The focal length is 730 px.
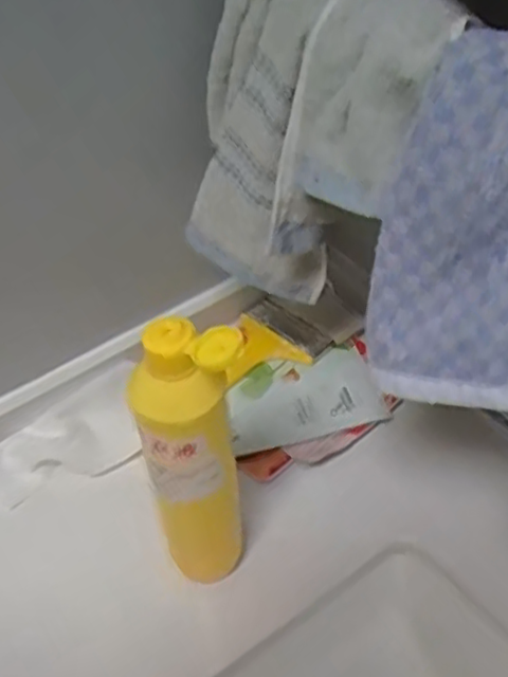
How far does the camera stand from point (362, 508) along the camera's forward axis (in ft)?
1.851

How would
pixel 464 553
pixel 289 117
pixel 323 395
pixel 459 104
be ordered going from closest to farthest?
pixel 459 104
pixel 289 117
pixel 464 553
pixel 323 395

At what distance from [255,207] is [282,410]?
20.0 centimetres

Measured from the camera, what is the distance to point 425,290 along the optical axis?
37.7 centimetres

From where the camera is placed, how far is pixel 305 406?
2.043ft

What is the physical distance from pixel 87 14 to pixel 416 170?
211 mm

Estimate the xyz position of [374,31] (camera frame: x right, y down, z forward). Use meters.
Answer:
(0.060, -0.153, 0.358)

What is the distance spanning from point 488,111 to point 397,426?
0.332 m

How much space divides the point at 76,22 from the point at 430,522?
41.7cm

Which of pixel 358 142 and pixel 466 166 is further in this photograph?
pixel 358 142

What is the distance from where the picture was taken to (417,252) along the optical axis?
0.368 m

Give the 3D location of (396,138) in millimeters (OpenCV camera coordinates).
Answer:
(72, -102, 366)

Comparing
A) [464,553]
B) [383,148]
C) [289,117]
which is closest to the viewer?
[383,148]

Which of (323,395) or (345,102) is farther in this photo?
(323,395)

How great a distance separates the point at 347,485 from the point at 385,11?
13.97 inches

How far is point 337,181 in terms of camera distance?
395 mm

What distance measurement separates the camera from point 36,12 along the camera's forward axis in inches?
14.23

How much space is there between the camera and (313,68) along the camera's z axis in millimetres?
396

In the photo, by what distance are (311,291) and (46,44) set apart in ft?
0.795

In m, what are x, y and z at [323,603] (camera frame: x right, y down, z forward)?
(0.049, 0.187, 0.530)

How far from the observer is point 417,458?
588mm

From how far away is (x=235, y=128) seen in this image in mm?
467
